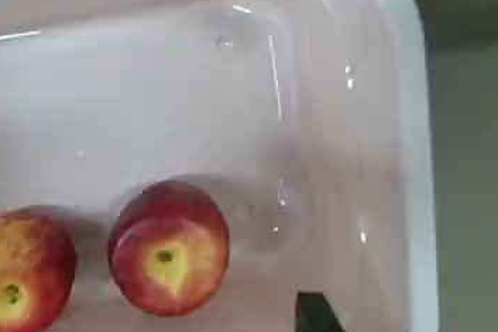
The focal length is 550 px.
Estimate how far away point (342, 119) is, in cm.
27.2
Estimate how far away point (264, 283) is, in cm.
37.3
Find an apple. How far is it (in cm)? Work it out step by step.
Position in the image: (169, 240)
Edge pixels: (140, 308), (200, 188)
Apparent span = sqrt((200 - 140)**2 + (308 - 188)**2) = 134 px
Real span ~ 8.1 cm
Distance from the camera = focal length * real span / apparent span = 550 * 8.1 / 134 = 33.2 cm
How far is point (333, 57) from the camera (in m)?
0.268
